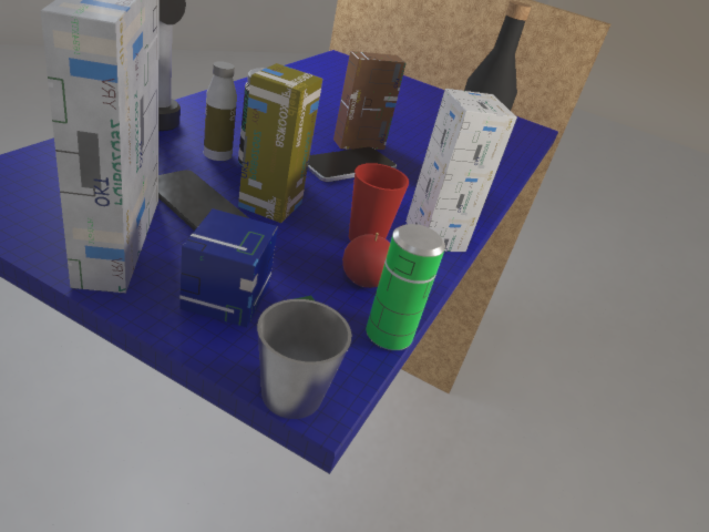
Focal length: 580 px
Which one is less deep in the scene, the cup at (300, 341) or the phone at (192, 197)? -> The cup
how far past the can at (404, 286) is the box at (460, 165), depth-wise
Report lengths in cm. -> 15.8 centimetres
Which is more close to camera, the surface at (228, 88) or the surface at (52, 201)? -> The surface at (52, 201)
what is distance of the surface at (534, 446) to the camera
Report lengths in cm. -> 174.7 centimetres
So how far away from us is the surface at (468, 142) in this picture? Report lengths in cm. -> 70.8 centimetres
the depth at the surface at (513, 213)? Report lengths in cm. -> 147.5 centimetres
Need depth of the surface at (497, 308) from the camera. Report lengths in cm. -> 227.9 centimetres
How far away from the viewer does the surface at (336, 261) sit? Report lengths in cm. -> 73.7 centimetres
